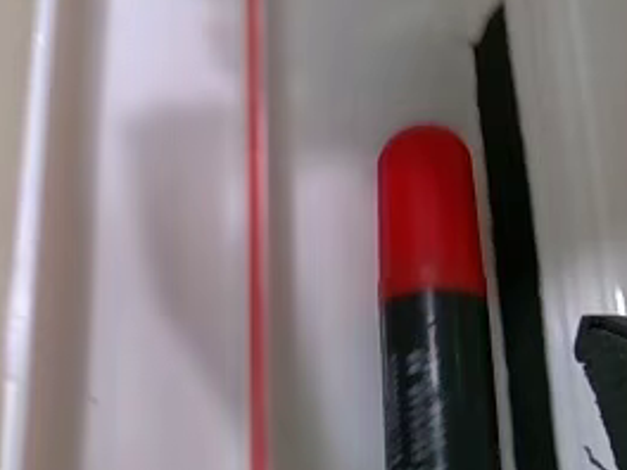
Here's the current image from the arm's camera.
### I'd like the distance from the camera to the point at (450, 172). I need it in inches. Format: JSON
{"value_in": 6.8}

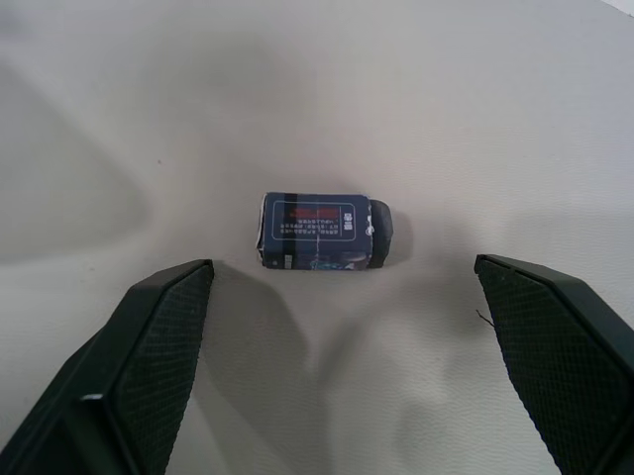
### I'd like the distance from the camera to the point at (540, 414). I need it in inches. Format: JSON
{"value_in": 2.9}

